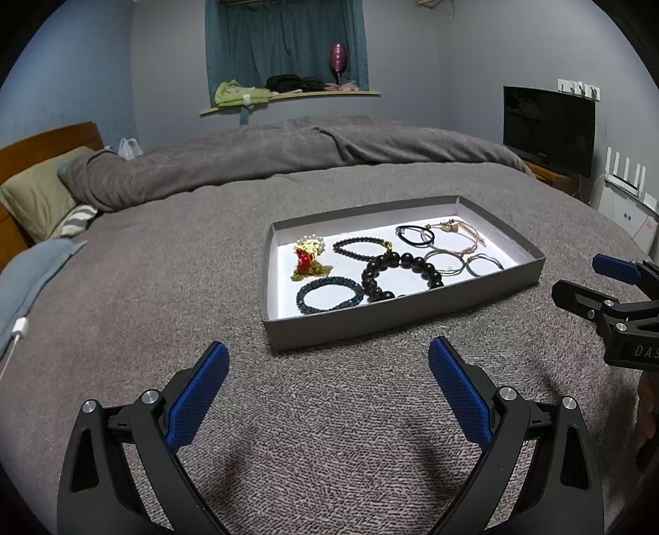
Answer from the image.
Camera distance of the grey knitted bed cover at pixel column 164, row 289? Roughly is fine. Don't use digits.
Answer: Eleven inches.
In this image, is point column 300, row 459 over 8 inches away from the camera? Yes or no?
Answer: No.
How much farther away does point column 534, row 308 sit than point column 318, row 469? Roughly is fine. Don't use digits.
Answer: Three inches.
How far is point column 377, row 426 from the grey knitted bed cover at pixel column 164, row 289? Roughly is fine. Don't use digits.
Answer: Twelve inches.
which is deeper point column 377, row 426 or point column 477, row 359
Answer: Point column 477, row 359.
